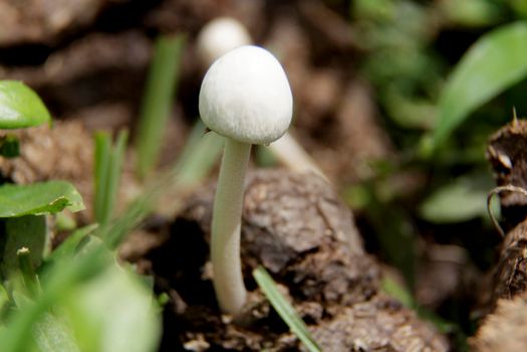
nearer of the green grass blade at (158, 100) and the mushroom at (243, 124) ... the mushroom
depth to the spot at (460, 109) ... 28.2cm
distance from the green grass blade at (158, 100) to the mushroom at (243, 124) ... 12.7cm
